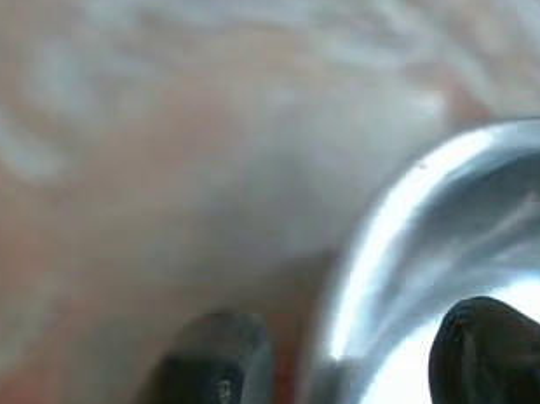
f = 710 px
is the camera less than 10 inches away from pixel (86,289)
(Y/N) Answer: Y.
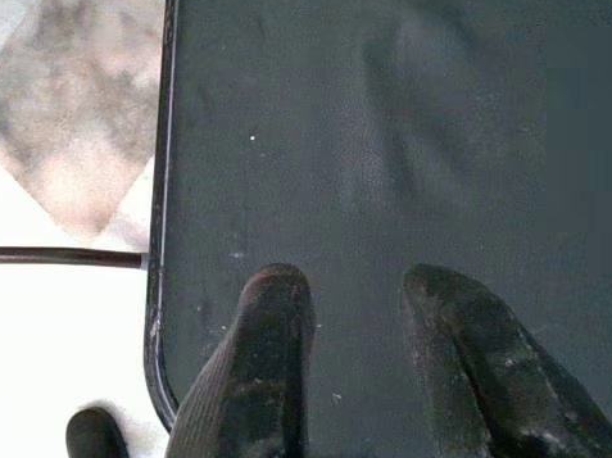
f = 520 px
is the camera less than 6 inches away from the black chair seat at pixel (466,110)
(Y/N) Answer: N.
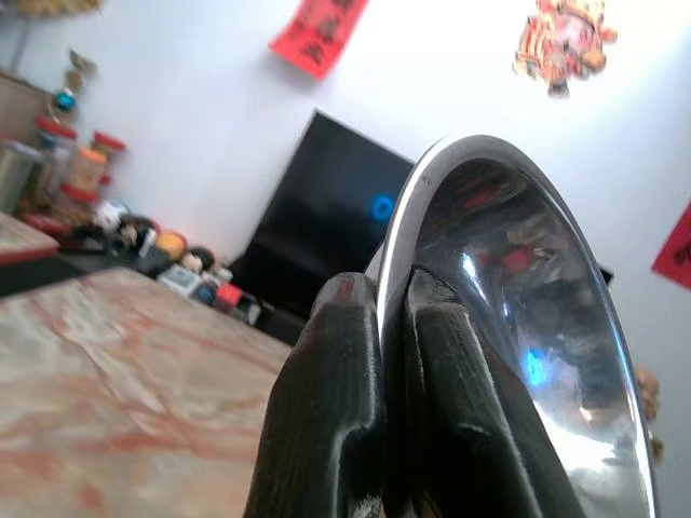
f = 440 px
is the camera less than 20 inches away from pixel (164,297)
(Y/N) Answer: N.
